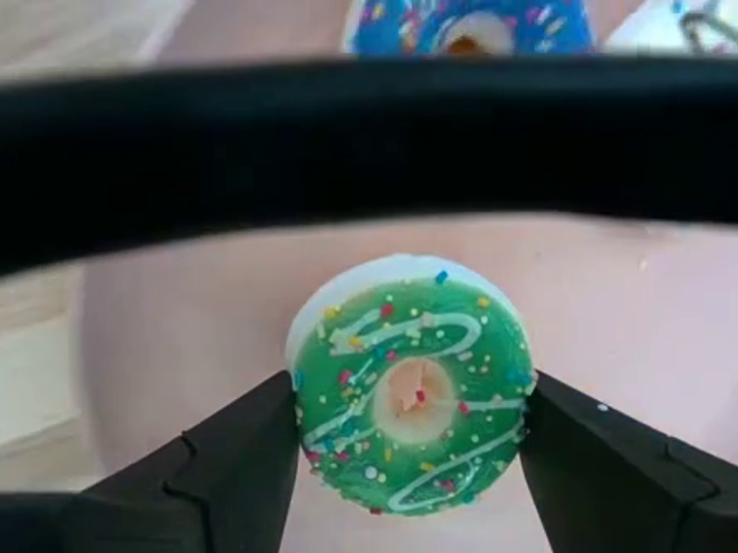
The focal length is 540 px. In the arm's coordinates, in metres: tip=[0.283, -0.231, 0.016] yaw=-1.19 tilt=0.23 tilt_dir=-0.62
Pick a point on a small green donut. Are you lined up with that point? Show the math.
Small green donut: pixel (409, 403)
Where the gripper would land: (412, 397)
Offset right in the image ≈ -0.002 m
Offset up in the image ≈ 0.002 m
Image right, in the arm's axes = (cos(yaw), sin(yaw)) = (cos(-1.19), sin(-1.19)) = (0.372, -0.928)
Image up, in the arm's axes = (-sin(yaw), cos(yaw)) = (0.928, 0.372)
Move = offset right · image right + offset up · image up = -0.002 · (0.372, -0.928) + 0.002 · (0.928, 0.372) = (0.001, 0.003) m
Goal = tip + move = (0.283, -0.231) + (0.001, 0.003) = (0.284, -0.228) m
Length of the move = √(0.001² + 0.003²) = 0.003 m
Lined up (within 0.02 m)? 0.003 < 0.02, so yes
